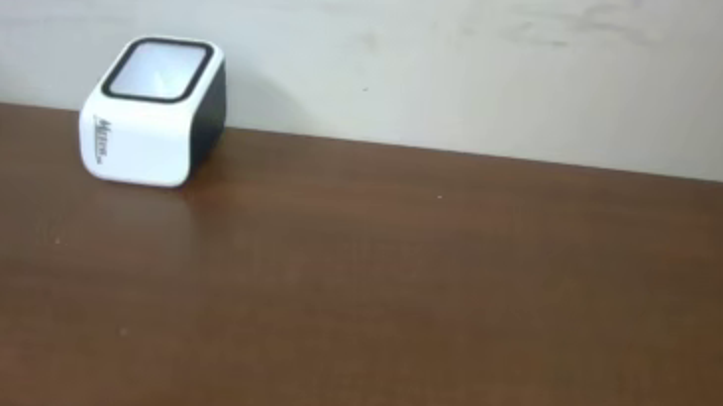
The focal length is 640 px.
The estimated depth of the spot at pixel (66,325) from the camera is 14.9 inches.
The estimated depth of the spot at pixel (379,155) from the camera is 24.0 inches.
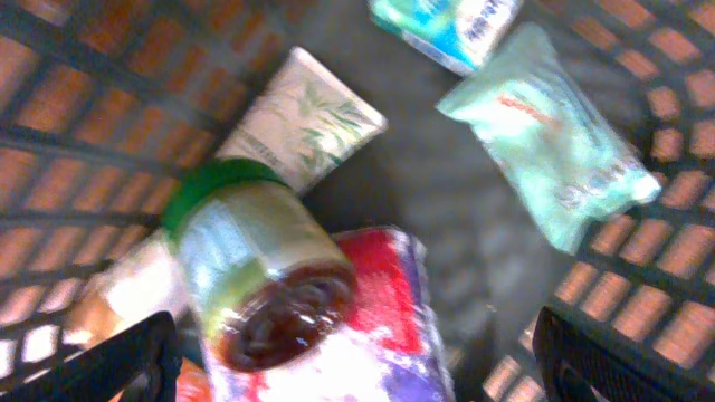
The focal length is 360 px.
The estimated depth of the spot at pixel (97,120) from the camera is 5.8 inches.
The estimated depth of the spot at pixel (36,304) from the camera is 7.3 inches.
